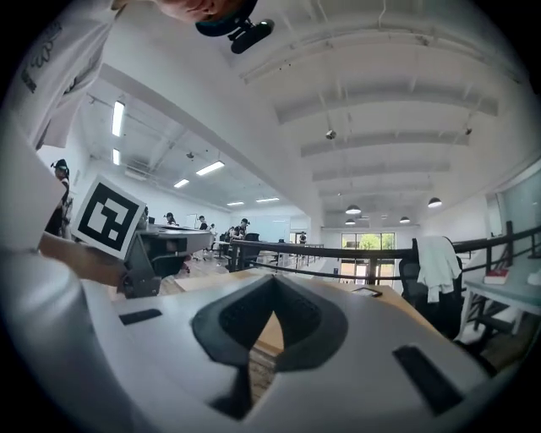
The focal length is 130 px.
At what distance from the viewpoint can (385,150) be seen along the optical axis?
105.03 inches

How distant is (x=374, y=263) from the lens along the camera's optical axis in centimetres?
84.1

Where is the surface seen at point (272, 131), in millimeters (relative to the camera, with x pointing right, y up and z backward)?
(-26, 1636, -2302)

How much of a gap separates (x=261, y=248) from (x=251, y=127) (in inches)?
71.73

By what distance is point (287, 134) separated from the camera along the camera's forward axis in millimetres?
2848

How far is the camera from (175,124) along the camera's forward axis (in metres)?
2.248

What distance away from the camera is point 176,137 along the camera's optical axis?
2672 mm

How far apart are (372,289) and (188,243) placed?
38.67 inches

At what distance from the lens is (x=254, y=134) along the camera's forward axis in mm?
1872

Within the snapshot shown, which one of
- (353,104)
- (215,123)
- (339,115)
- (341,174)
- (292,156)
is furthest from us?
(341,174)

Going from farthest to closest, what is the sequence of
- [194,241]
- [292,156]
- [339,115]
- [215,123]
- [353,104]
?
[292,156], [339,115], [353,104], [215,123], [194,241]

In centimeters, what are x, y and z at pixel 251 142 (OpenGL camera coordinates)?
(-34.7, 109.3, -181.0)

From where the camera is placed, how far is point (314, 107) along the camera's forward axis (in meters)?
2.064

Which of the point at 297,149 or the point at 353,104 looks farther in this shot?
the point at 297,149

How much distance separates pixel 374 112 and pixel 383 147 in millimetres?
1198

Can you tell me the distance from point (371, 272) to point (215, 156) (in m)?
4.588

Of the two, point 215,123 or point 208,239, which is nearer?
point 208,239

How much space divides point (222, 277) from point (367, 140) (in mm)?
4096

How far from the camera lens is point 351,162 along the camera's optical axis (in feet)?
11.582

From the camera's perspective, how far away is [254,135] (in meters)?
1.853

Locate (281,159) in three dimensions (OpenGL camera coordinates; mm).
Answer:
(156, 1161, -2634)

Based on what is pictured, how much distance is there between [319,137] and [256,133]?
1904mm
